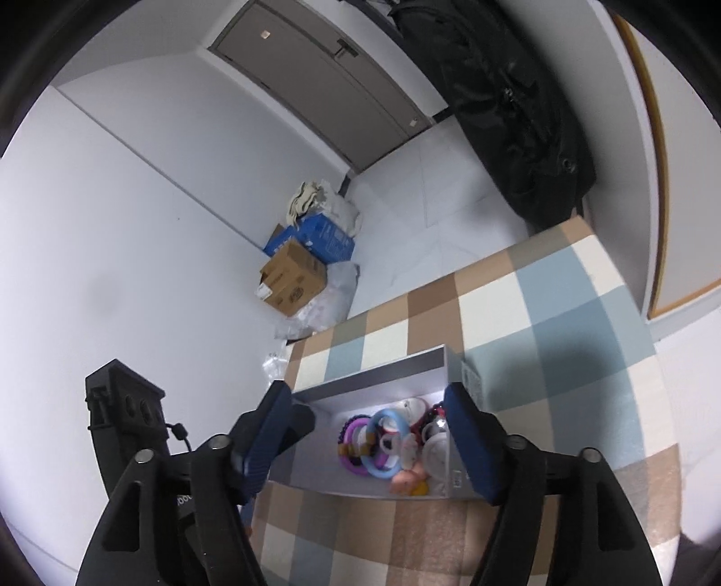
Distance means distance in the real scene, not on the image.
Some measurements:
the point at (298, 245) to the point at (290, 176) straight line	0.90 meters
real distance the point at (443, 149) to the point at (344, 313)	1.27 meters
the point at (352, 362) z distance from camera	0.33 meters
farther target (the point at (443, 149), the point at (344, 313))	The point at (443, 149)
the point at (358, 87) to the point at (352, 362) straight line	2.36 meters
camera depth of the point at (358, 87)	1.72 meters
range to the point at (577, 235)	0.20 meters
